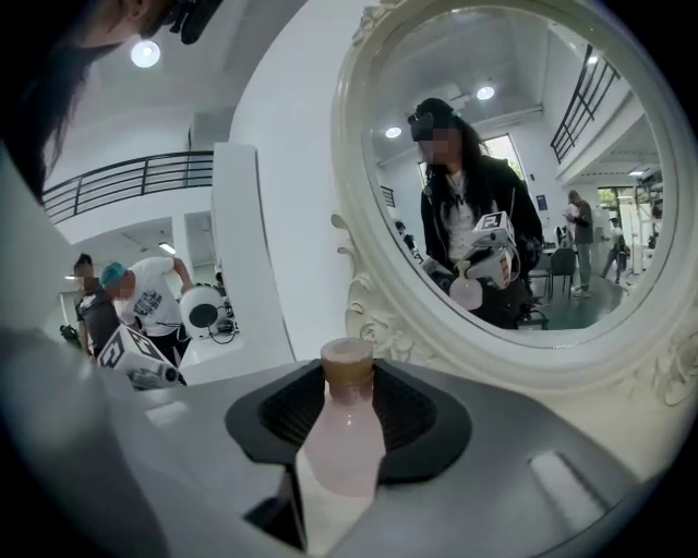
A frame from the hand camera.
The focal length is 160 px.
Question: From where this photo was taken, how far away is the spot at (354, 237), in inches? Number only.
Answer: 10.1

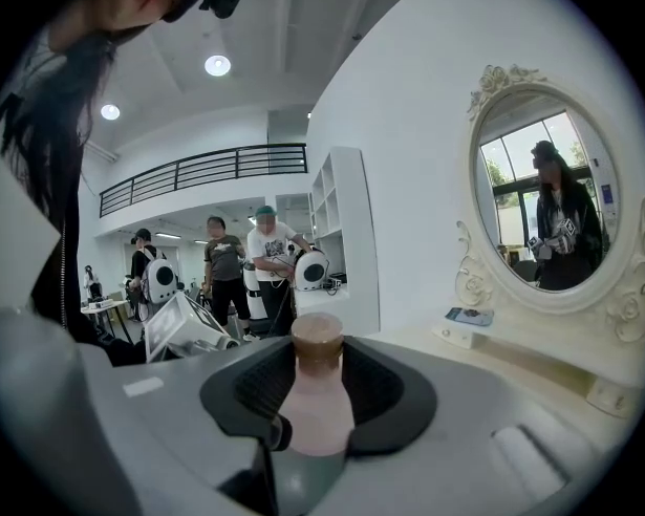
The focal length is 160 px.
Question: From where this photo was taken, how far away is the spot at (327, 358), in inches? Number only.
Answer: 3.8

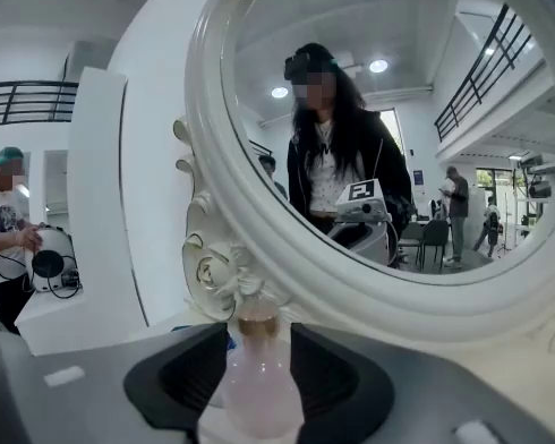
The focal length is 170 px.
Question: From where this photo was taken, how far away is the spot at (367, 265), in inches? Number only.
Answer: 5.6

